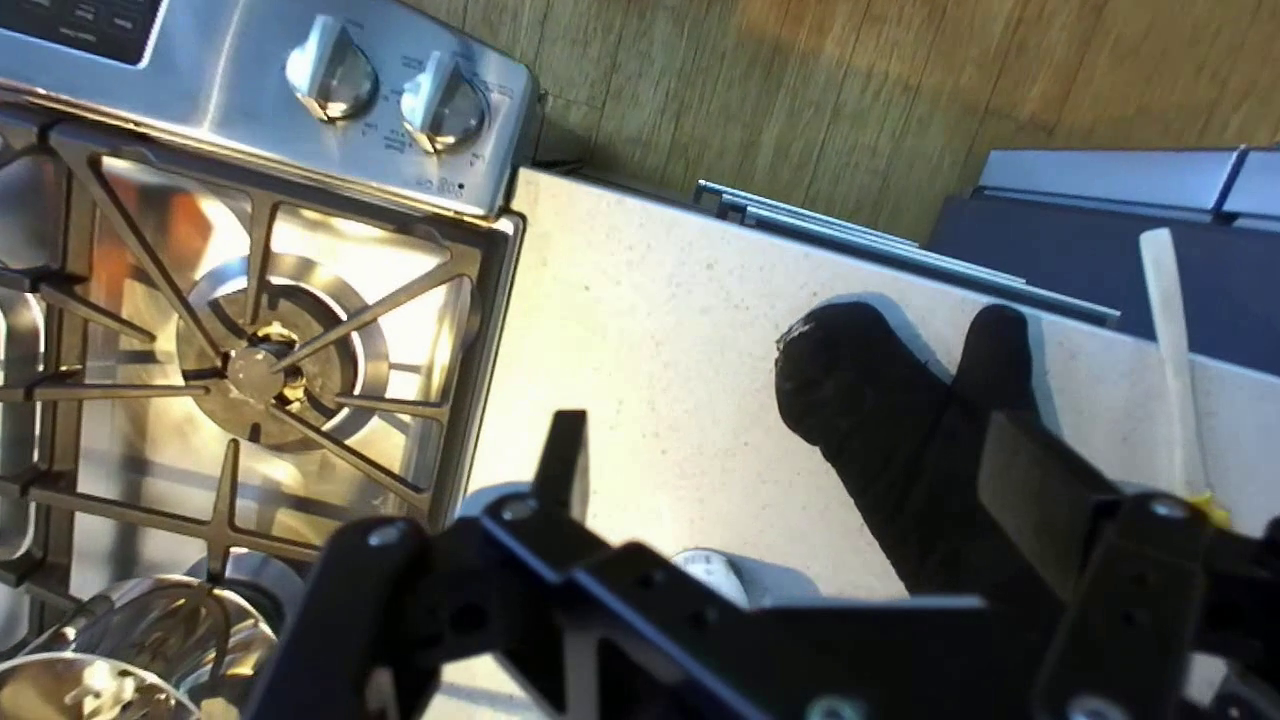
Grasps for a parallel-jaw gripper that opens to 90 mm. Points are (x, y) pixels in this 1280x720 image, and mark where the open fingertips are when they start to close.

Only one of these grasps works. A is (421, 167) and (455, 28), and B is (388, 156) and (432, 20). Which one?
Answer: A

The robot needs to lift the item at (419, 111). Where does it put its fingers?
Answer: [[415, 158], [453, 35]]

